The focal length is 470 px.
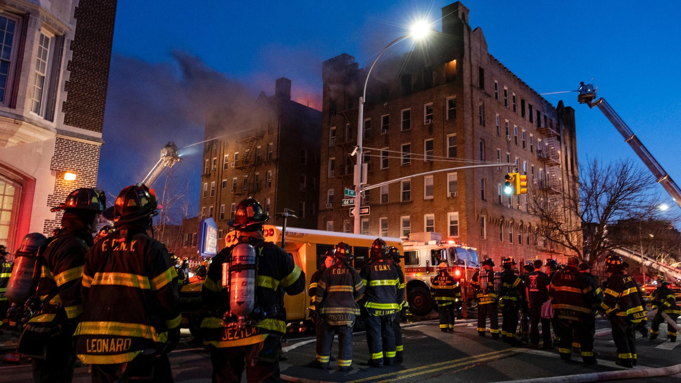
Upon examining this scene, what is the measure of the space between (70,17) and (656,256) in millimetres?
44620

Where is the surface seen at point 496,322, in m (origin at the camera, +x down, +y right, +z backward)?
(2.91, 3.46, -10.43)

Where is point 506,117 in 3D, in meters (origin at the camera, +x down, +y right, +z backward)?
(-5.53, 12.47, -35.38)

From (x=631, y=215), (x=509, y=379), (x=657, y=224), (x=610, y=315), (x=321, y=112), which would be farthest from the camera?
(x=321, y=112)

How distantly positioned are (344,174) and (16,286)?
31.9 meters

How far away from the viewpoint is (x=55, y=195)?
12.6 m

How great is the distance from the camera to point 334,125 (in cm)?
3766

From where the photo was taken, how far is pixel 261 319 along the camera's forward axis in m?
3.62

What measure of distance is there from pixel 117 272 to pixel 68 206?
1297mm

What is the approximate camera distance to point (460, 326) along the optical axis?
42.4ft

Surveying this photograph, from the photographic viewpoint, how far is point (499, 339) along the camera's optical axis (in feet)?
34.3

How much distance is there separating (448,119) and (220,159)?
2333 cm

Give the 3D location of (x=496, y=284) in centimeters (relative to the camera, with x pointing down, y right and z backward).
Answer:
(201, 337, -1014)

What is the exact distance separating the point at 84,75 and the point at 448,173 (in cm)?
2275

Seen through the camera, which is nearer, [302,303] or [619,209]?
[302,303]

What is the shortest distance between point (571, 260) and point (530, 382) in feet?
10.5

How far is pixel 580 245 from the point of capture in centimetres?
3144

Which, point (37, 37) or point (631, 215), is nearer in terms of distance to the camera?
point (37, 37)

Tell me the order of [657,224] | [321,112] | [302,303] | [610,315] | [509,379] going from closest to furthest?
[509,379] < [610,315] < [302,303] < [657,224] < [321,112]

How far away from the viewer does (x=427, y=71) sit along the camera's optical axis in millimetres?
33781

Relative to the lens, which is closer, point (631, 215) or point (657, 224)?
point (631, 215)

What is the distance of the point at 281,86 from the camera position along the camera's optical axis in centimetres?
4212

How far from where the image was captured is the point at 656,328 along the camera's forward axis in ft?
39.2
